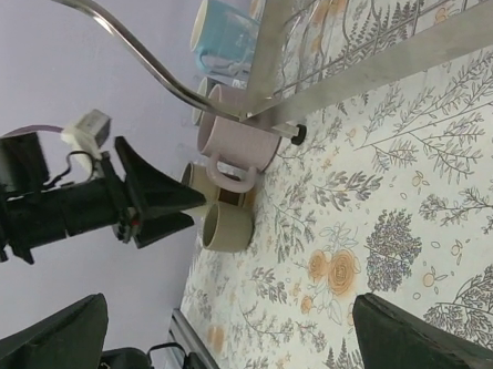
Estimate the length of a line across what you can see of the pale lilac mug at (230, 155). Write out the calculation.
Physical span ≈ 9.7 cm
Edges: (197, 144), (266, 167)
Apparent span = √((266 - 197)² + (167 - 144)²) = 73 px
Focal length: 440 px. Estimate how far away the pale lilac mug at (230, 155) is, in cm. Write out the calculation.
Distance from the camera = focal length · physical span / apparent span = 440 · 9.7 / 73 = 58.5 cm
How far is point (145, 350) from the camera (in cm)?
89.1
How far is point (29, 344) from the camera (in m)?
0.10
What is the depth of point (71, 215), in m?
0.47
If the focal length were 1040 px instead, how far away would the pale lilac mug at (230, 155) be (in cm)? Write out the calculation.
Distance from the camera = focal length · physical span / apparent span = 1040 · 9.7 / 73 = 138.2 cm
